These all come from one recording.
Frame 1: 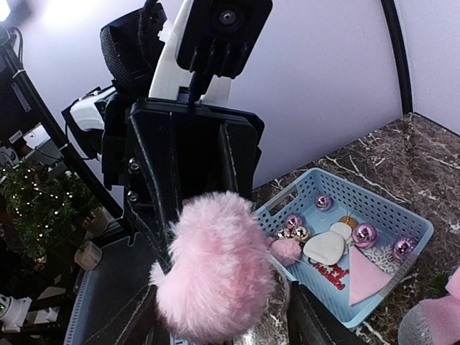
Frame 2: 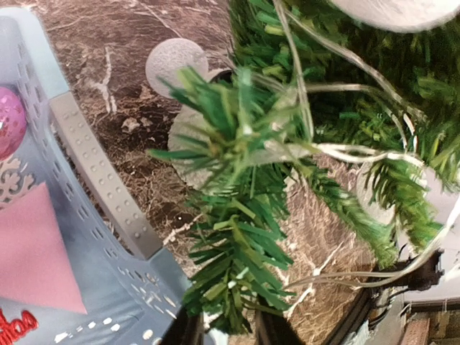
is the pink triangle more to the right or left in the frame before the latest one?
Right

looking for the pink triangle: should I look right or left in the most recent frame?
Left

